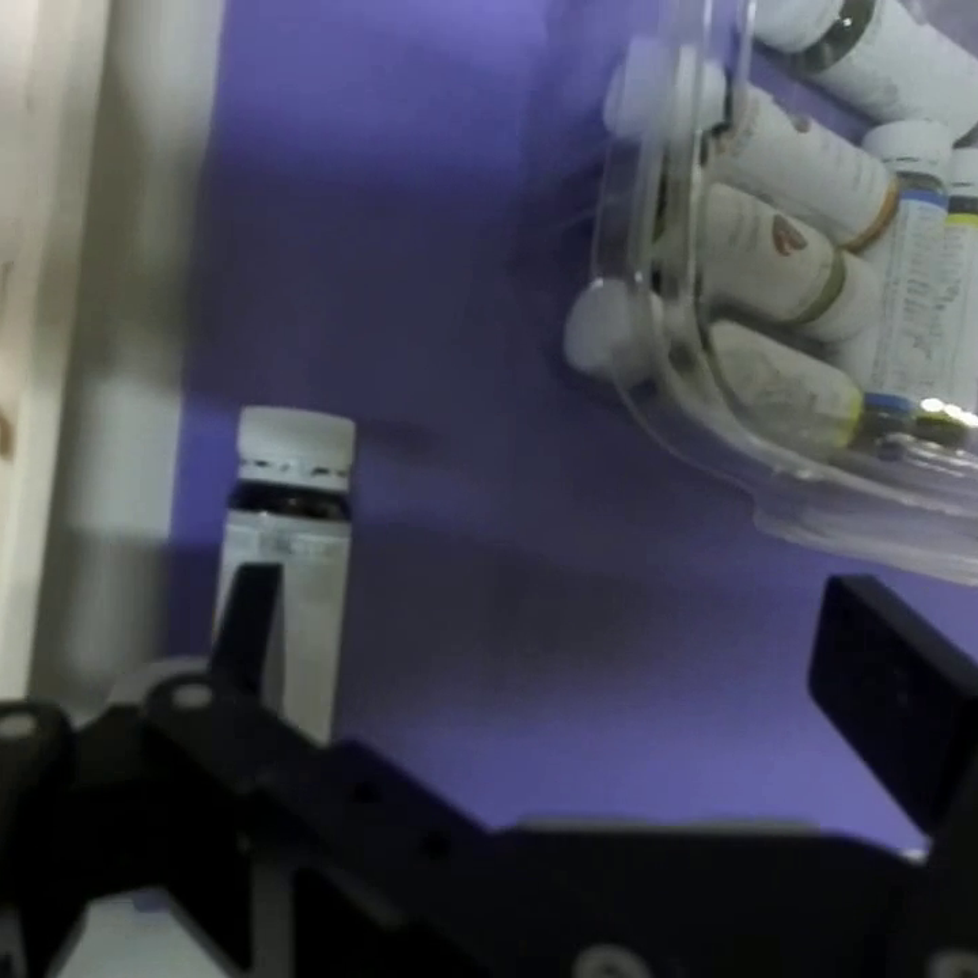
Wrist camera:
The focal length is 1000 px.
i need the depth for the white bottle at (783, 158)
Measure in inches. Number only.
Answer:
9.0
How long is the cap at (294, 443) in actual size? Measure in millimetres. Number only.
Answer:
22
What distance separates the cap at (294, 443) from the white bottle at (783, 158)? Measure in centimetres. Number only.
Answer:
13.5
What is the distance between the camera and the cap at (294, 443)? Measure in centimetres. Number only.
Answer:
18.5
